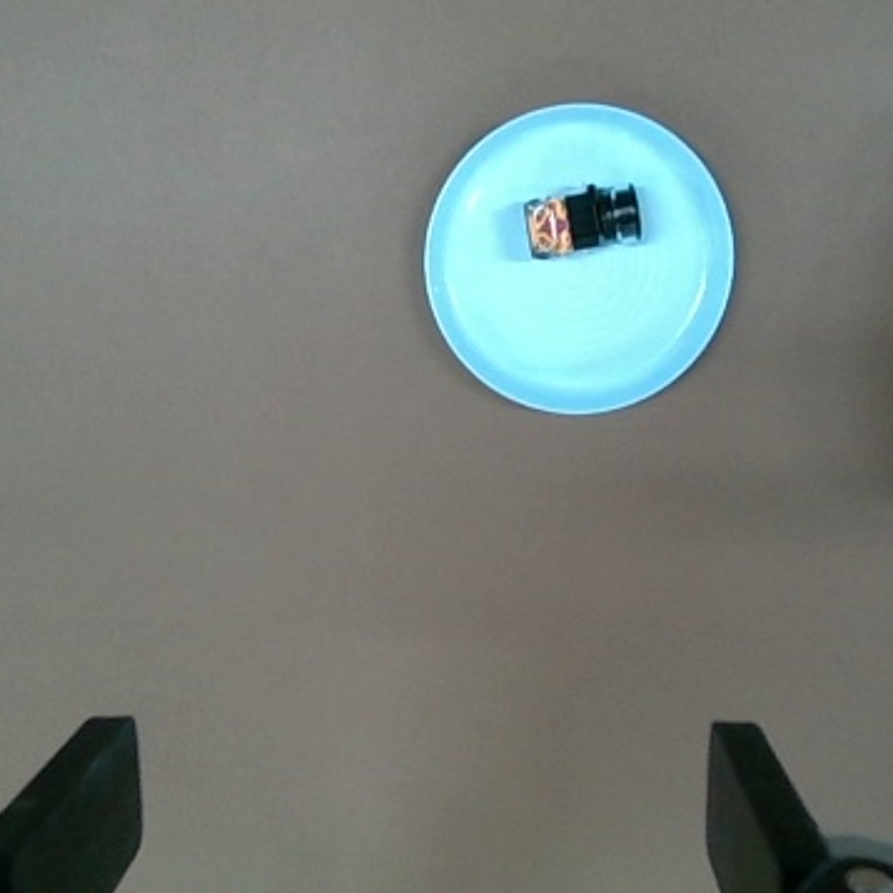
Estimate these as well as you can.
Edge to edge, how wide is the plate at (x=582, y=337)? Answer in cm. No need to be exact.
19 cm
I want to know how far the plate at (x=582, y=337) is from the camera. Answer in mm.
599 mm
